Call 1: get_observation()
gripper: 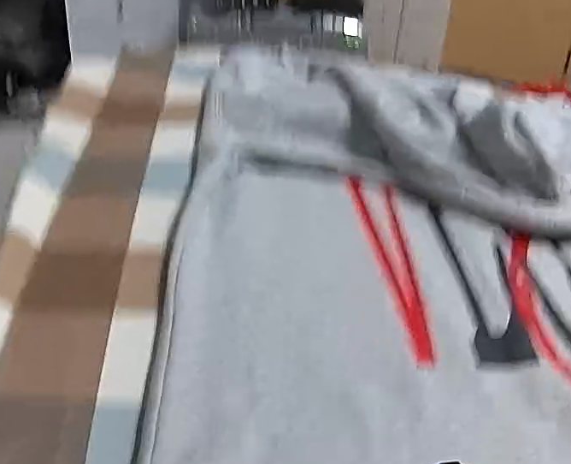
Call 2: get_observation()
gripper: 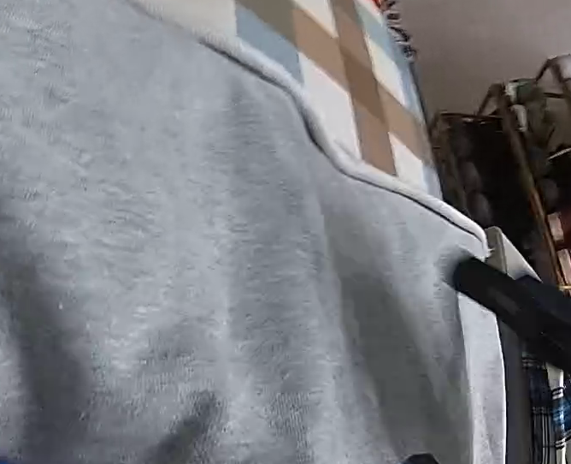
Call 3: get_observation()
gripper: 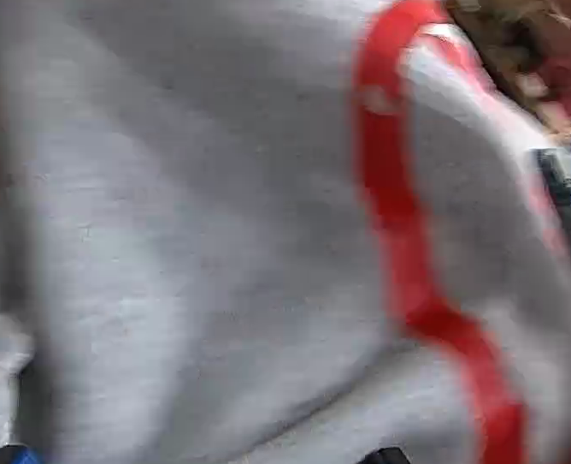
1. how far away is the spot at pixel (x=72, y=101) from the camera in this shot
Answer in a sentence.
From the viewpoint of this photo, the spot at pixel (x=72, y=101) is 12.3 centimetres away.
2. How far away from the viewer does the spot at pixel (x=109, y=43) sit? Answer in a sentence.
From the lens, the spot at pixel (x=109, y=43) is about 13.5 centimetres away.
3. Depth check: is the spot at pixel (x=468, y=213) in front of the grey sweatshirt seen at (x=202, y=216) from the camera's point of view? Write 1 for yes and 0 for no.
0
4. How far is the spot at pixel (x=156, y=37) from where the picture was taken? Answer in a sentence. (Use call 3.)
Relative to the camera, the spot at pixel (x=156, y=37) sits at a depth of 13.8 centimetres.
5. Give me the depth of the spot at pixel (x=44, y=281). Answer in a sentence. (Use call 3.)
Measured from the camera, the spot at pixel (x=44, y=281) is 10.2 centimetres away.
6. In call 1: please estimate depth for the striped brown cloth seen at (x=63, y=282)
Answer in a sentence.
Looking through the camera, the striped brown cloth seen at (x=63, y=282) is about 26.6 centimetres away.
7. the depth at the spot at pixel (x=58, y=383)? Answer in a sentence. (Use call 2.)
The spot at pixel (x=58, y=383) appears at a camera distance of 10.4 centimetres.
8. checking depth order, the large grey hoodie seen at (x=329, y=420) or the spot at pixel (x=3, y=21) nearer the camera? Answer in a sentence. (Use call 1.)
Comparing the large grey hoodie seen at (x=329, y=420) and the spot at pixel (x=3, y=21), the smaller distance from the camera belongs to the large grey hoodie seen at (x=329, y=420).
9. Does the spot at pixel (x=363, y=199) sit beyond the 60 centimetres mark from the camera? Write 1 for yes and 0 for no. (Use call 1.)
0
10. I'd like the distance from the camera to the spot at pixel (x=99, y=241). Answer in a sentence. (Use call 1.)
By my estimate, the spot at pixel (x=99, y=241) is 29.5 centimetres from the camera.
